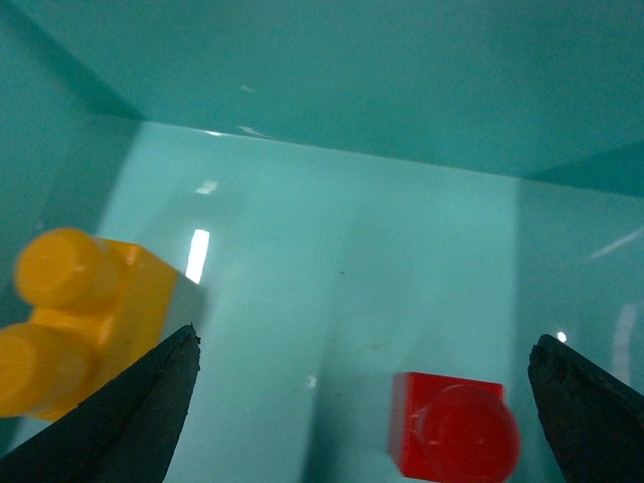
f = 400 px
How far away does the spot at column 555, row 257 sit from the point where this was shot? Round it.
The spot at column 555, row 257 sits about 18 centimetres away.

How far away does the spot at column 554, row 271 sit from the point where this was shot? Round it.
The spot at column 554, row 271 sits about 18 centimetres away.

How far away does the spot at column 527, row 217 sit from the point where this was shot? Round it.
The spot at column 527, row 217 sits about 18 centimetres away.

How far away does the spot at column 189, row 394 sit from the point where this was shot? Round it.
The spot at column 189, row 394 sits about 10 centimetres away.

